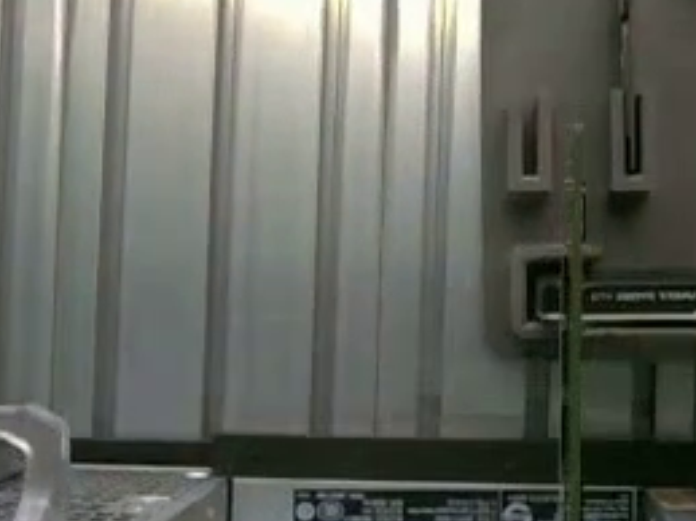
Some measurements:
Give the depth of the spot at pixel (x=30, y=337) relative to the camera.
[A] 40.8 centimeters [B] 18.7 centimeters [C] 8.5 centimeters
A
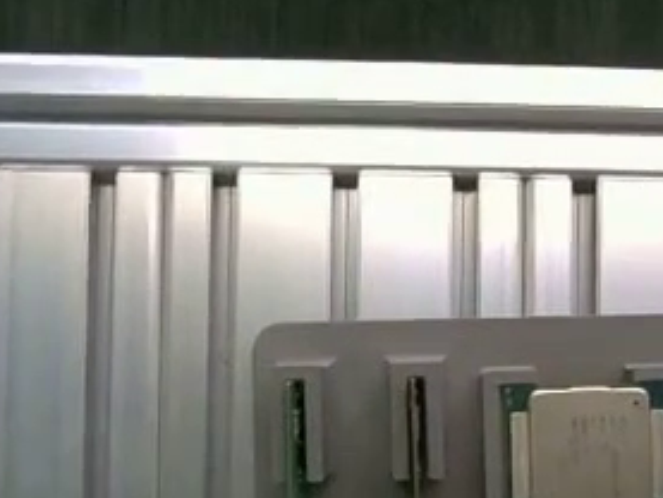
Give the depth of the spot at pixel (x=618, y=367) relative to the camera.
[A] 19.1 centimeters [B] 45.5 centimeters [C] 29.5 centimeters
C
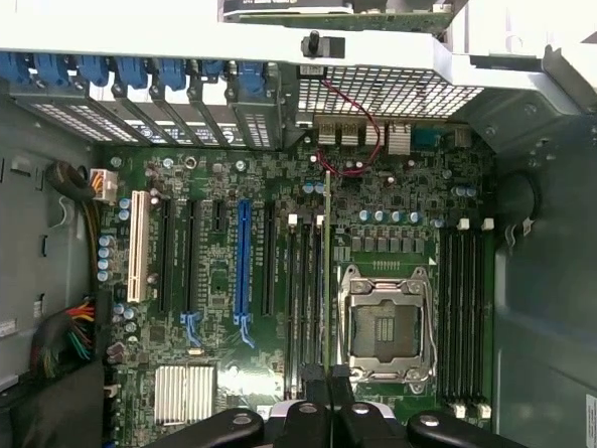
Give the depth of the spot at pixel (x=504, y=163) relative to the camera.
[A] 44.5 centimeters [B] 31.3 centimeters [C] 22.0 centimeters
B
